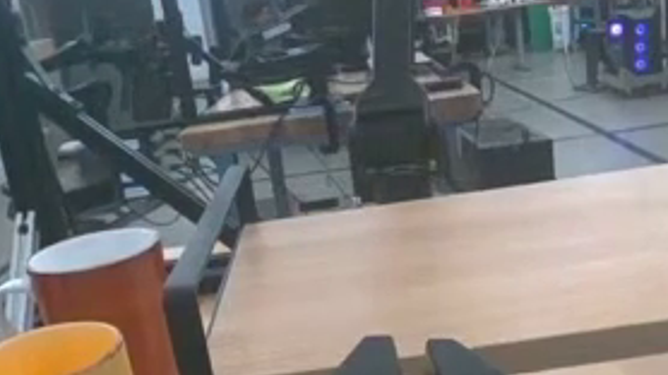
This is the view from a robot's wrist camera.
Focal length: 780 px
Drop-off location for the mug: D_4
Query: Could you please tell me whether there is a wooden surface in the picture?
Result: Yes, there is a light wooden surface in the picture.
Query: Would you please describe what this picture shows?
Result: The picture shows a light wooden surface with an orange mug and a yellow-orange cup beside it, dark gripper tips at the bottom edge, and a cluttered workspace with equipment in the background.
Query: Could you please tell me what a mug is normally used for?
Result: Holding drinks
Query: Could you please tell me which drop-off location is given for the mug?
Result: The drop-off location given for the mug is D_4.
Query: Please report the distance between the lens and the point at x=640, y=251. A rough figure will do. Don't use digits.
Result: Three hundred eight millimetres
